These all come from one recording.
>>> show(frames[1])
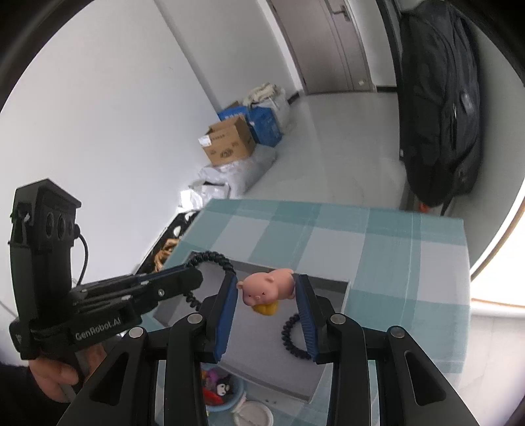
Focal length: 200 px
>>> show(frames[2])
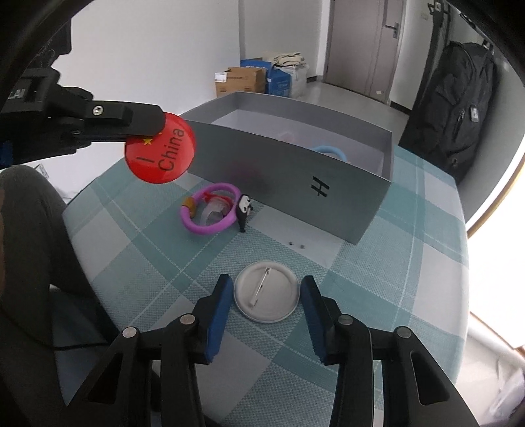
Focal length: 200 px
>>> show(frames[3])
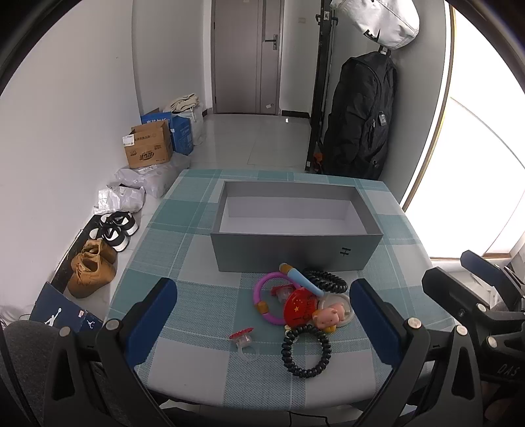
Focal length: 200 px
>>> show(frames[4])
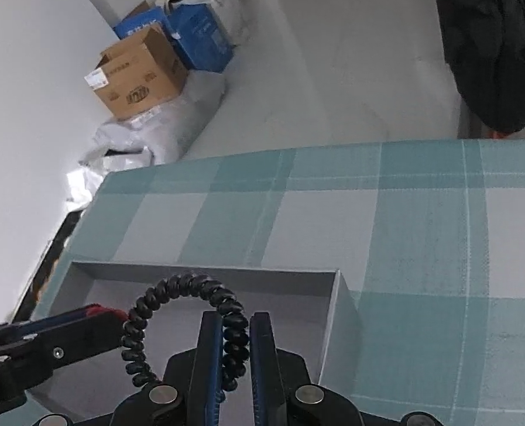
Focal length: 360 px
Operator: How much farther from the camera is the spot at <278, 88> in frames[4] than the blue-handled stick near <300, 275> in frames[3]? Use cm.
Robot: 96.1 cm
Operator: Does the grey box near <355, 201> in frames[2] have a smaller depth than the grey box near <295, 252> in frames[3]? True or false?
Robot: True
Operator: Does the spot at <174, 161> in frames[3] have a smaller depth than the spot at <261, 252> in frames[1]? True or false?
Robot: False
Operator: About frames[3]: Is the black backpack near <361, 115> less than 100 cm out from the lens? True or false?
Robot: True
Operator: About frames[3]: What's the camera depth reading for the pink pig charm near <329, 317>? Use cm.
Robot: Roughly 16.2 cm
